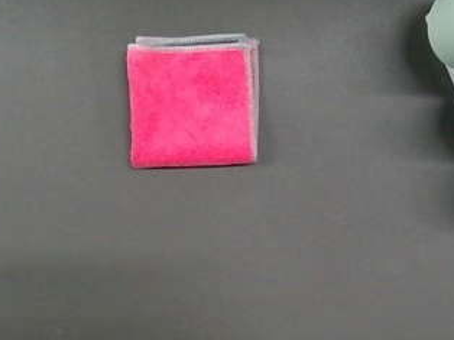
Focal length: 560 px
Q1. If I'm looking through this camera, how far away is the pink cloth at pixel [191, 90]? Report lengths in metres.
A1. The pink cloth at pixel [191, 90] sits about 0.524 m away.

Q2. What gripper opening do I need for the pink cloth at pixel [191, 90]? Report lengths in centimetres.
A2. Around 11.8 cm, I'd say.

